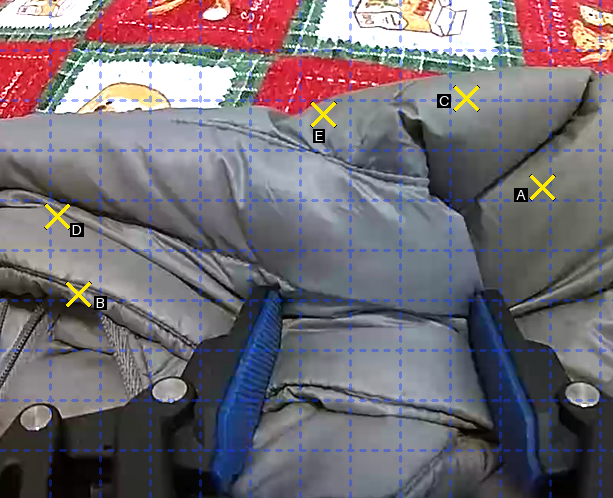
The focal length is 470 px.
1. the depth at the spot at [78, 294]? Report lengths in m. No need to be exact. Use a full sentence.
From the lens, the spot at [78, 294] is about 0.11 metres away.
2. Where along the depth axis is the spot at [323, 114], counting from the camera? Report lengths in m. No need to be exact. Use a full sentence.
From the lens, the spot at [323, 114] is about 0.11 metres away.
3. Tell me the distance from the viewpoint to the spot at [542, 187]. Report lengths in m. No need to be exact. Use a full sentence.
The distance between the camera and the spot at [542, 187] comes out to 0.10 metres.
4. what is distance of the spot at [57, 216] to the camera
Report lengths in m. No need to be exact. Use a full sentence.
Measured from the camera, the spot at [57, 216] is 0.12 metres away.
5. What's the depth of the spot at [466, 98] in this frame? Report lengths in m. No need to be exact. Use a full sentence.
The spot at [466, 98] is at a depth of 0.10 metres.
